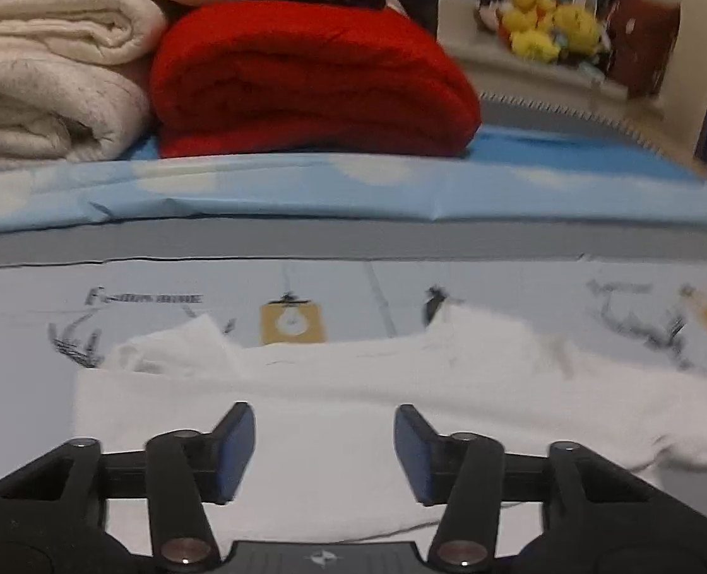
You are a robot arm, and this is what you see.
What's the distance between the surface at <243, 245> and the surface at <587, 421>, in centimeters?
I'd say 42.7 centimeters.

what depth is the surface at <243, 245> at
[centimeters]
Depth: 55.2 centimeters.

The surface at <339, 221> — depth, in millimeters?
Roughly 620 millimeters from the viewpoint.

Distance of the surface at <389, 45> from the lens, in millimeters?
Close to 665 millimeters.

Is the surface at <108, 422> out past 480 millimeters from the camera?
Nope

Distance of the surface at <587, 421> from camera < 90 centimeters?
Yep

